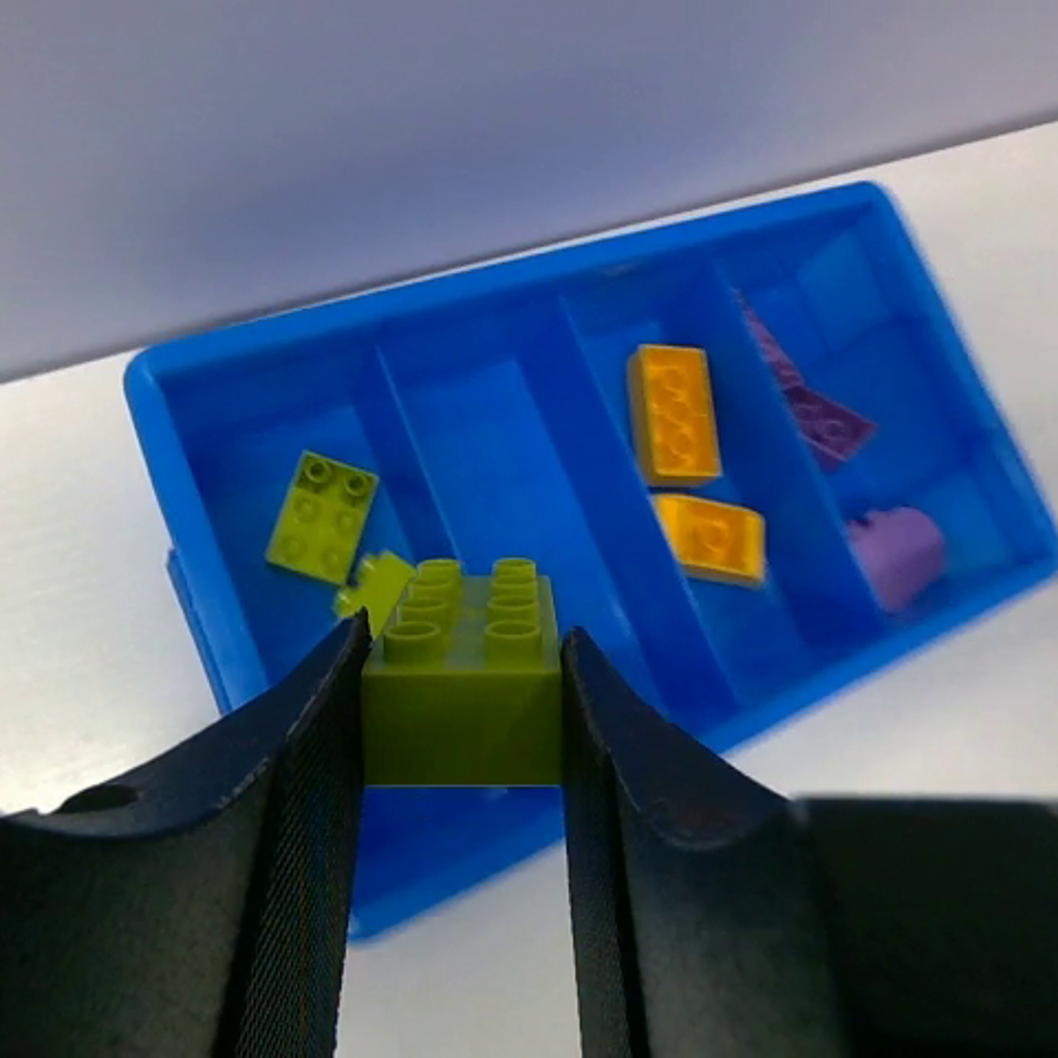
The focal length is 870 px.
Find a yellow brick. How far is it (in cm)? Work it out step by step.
Pixel: (668, 375)
Endpoints: (634, 419), (712, 409)
Size in pixels = √((712 - 634)² + (419 - 409)²) = 79 px
Actual size ≈ 3.8 cm
Depth = focal length × actual size / size in pixels = 870 × 3.8 / 79 = 41.8 cm
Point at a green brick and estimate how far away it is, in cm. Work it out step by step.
Pixel: (320, 523)
Endpoints: (303, 574), (340, 463)
Size in pixels = √((340 - 303)² + (574 - 463)²) = 117 px
Actual size ≈ 4.8 cm
Depth = focal length × actual size / size in pixels = 870 × 4.8 / 117 = 35.7 cm
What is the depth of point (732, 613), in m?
0.41
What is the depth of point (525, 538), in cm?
38.7
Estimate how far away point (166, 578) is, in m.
0.34
